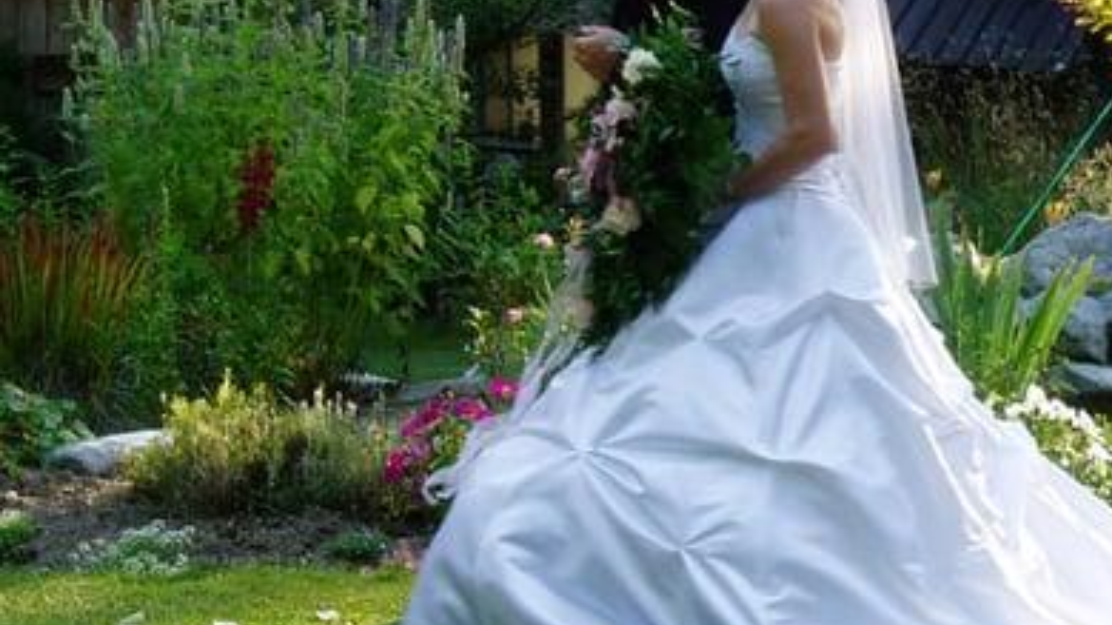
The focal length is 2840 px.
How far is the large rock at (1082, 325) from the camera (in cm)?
1074.2
